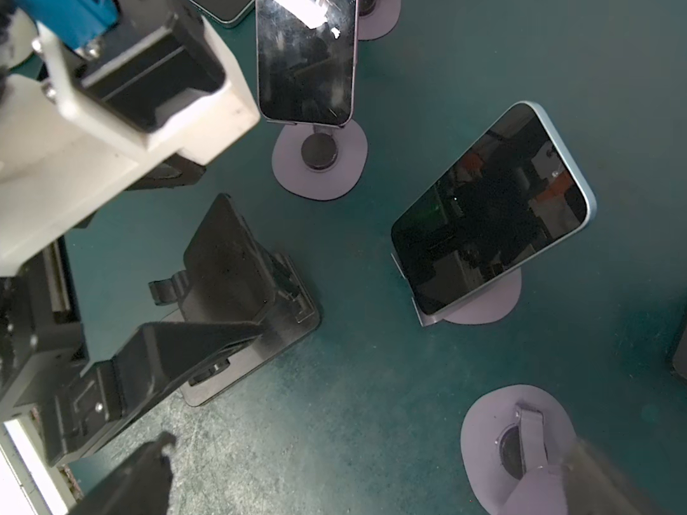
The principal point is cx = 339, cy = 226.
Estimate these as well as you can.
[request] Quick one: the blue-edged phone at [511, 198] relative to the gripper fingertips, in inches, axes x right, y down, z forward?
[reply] (3.2, -2.4, 5.6)
